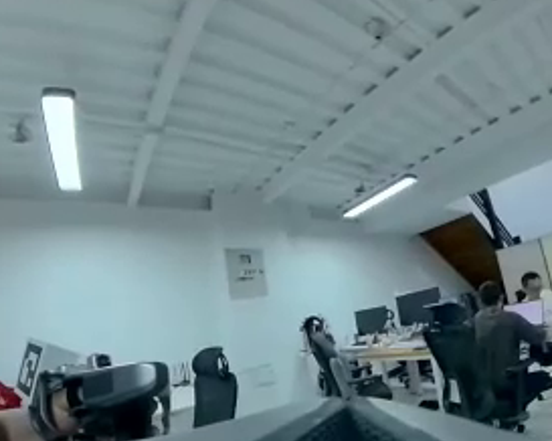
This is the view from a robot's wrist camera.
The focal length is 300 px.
the point at column 81, row 423 depth: 0.23m
distance from camera to the point at column 154, row 116: 2.23m
the point at column 417, row 132 depth estimate: 3.12m
the point at column 87, row 96 distance from viewpoint: 2.20m
farther one between the point at column 500, row 85 and the point at column 350, row 162: the point at column 350, row 162
the point at column 423, row 94 distance to camera: 2.51m
